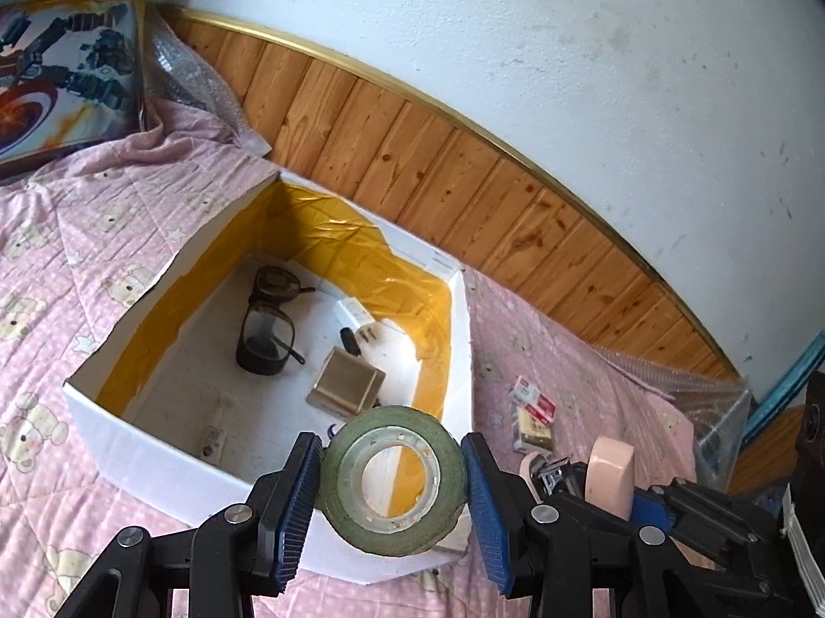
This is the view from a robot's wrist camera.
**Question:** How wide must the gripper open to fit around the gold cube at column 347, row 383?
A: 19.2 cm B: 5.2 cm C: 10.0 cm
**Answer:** B: 5.2 cm

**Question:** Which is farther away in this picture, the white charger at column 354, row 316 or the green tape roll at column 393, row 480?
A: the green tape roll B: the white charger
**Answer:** B: the white charger

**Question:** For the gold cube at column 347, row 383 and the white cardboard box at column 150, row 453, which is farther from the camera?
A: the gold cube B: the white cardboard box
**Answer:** A: the gold cube

